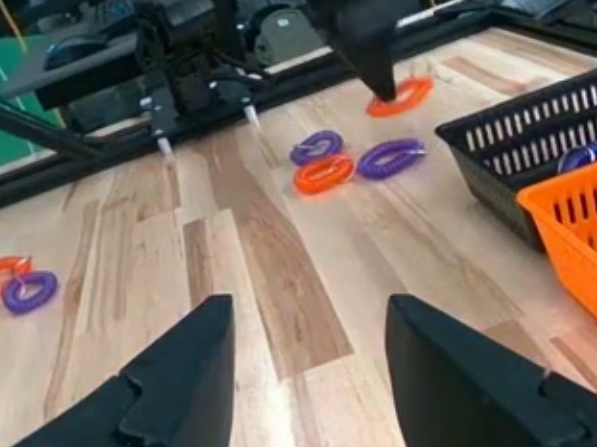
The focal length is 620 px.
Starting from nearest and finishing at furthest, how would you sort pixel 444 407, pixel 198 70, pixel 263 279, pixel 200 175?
pixel 444 407, pixel 263 279, pixel 200 175, pixel 198 70

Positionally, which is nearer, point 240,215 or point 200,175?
point 240,215

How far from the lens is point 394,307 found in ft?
0.336

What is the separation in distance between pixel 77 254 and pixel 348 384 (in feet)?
1.061

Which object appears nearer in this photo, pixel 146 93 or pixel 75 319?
pixel 75 319

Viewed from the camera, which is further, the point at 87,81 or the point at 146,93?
the point at 87,81

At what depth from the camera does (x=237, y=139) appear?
26.60 inches

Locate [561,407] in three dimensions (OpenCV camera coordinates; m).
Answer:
(0.028, 0.019, 0.068)

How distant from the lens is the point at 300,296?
15.67 inches

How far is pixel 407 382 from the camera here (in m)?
0.095

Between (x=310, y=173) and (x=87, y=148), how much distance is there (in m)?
0.326

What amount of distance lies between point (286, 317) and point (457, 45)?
0.477 meters

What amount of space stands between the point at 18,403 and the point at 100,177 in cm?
36.1

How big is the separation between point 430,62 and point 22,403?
544 millimetres

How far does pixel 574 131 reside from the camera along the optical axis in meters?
0.432

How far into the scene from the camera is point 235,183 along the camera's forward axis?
0.576m

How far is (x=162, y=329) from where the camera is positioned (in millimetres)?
410

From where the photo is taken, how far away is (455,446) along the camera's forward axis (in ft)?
0.262

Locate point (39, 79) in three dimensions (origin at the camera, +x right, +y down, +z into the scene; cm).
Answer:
(-45.3, -25.1, 105.7)

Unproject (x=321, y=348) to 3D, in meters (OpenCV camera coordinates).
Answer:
(0.012, 0.069, 0.349)

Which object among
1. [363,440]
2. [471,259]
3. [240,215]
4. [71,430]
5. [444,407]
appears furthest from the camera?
[240,215]

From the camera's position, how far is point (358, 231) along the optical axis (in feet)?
1.457

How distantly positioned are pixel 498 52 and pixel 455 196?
11.76 inches
